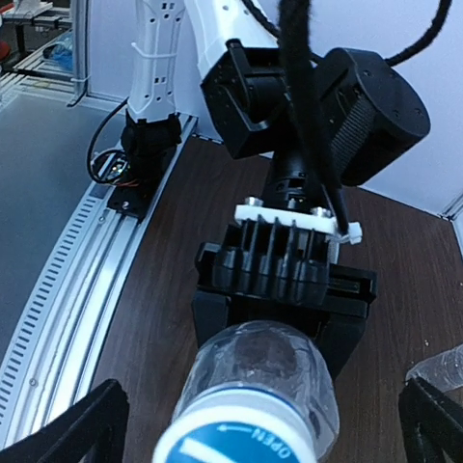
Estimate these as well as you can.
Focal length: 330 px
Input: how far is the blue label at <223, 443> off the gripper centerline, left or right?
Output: 0.3 inches left
